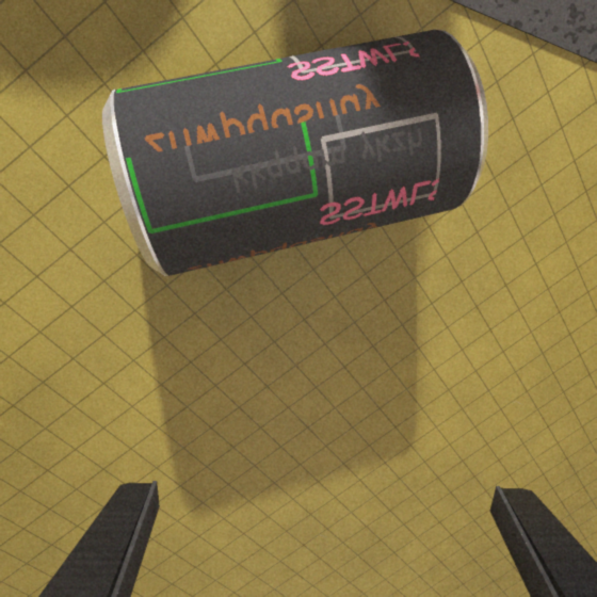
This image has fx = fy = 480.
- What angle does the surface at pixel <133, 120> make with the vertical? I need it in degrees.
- 44°
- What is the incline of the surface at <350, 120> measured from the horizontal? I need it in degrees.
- 21°
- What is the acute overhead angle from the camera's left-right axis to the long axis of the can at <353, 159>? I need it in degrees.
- 10°
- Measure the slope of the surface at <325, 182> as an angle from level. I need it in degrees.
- 9°
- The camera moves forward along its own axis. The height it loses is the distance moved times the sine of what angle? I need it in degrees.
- 63°
